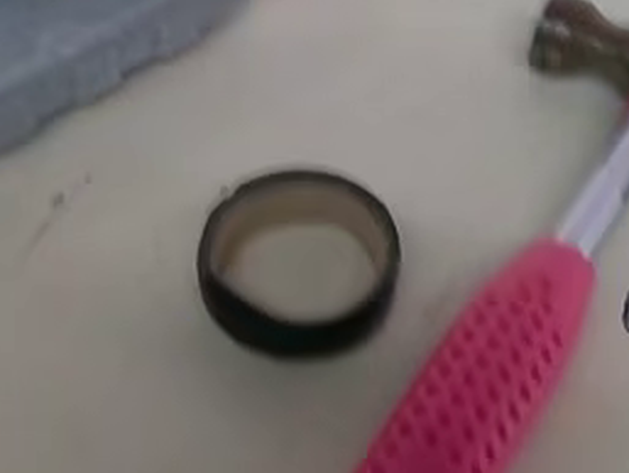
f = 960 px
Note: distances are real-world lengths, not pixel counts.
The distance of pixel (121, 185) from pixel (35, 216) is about 0.02 m.
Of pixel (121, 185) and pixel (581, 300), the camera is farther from pixel (121, 185).
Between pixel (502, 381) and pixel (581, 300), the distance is 0.03 m.
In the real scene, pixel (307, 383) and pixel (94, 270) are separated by 0.05 m, point to point.
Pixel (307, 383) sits 0.18 m from the camera.
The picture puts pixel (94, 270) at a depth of 0.20 m.
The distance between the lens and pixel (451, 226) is 0.21 m.
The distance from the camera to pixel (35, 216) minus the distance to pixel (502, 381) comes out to 0.04 m.
